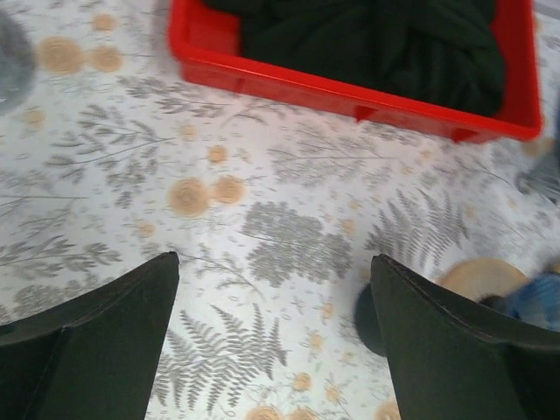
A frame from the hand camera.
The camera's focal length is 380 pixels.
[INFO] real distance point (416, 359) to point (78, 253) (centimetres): 32.3
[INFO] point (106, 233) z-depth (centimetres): 34.9
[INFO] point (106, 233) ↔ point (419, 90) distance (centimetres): 35.8
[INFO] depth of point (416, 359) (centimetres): 10.1
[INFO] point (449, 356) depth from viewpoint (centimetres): 8.2
